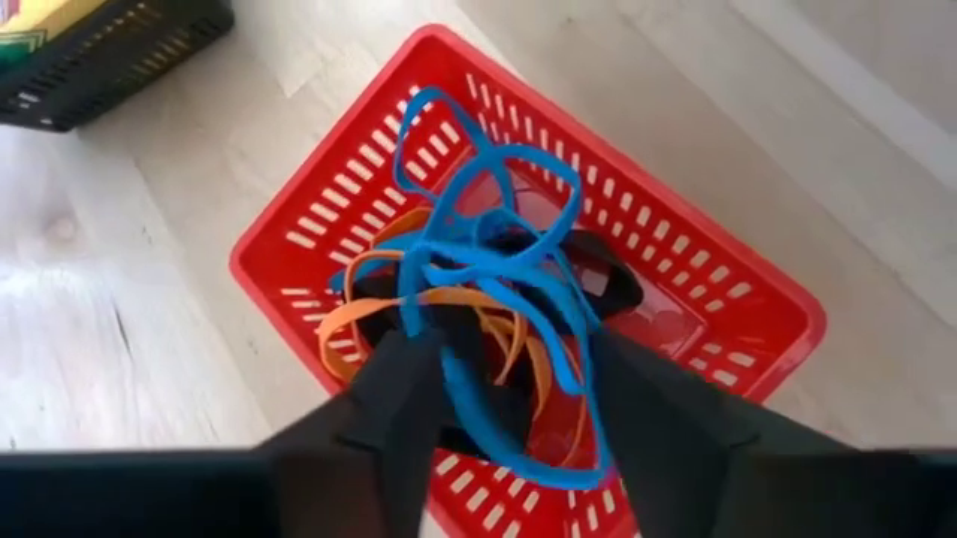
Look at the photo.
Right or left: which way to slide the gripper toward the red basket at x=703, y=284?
right
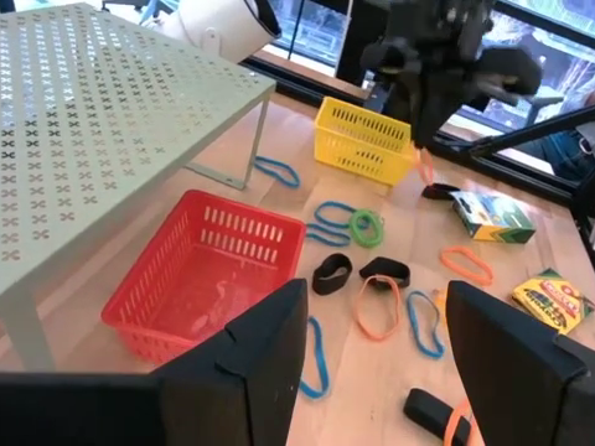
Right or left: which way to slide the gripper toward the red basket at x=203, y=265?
left
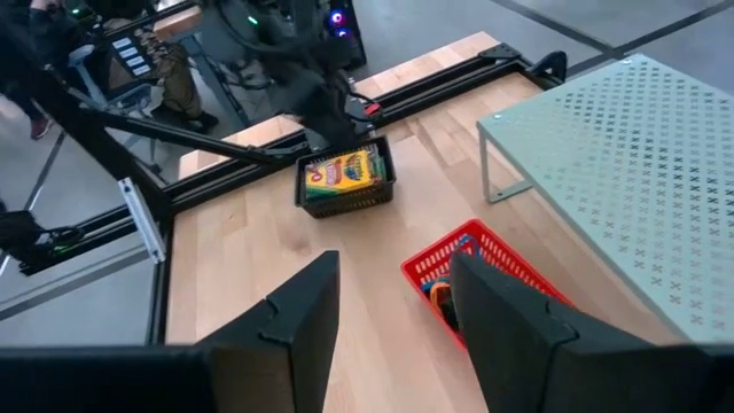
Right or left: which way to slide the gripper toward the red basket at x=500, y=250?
right
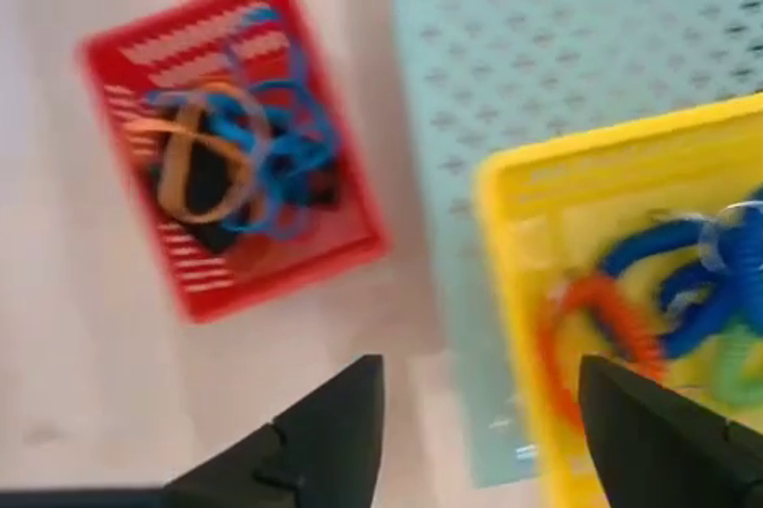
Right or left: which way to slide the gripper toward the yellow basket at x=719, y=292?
right
